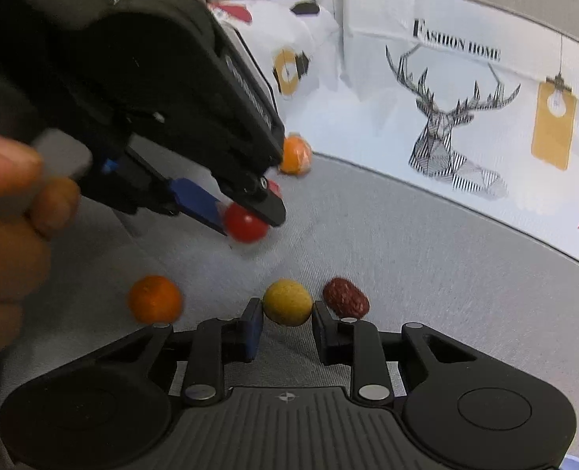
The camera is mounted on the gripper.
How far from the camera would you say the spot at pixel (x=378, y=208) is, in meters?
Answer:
Roughly 0.263 m from the viewpoint.
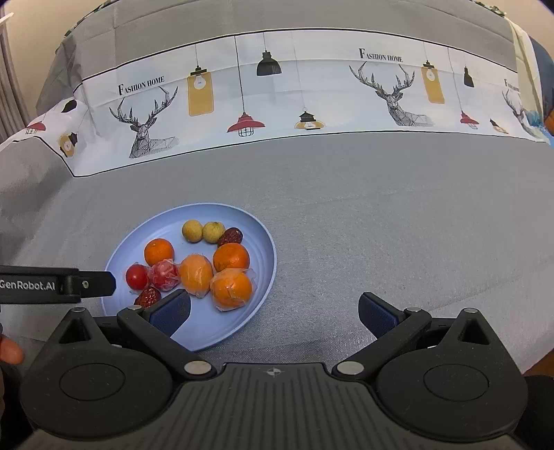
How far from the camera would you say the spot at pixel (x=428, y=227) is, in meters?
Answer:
Roughly 0.291 m from the viewpoint.
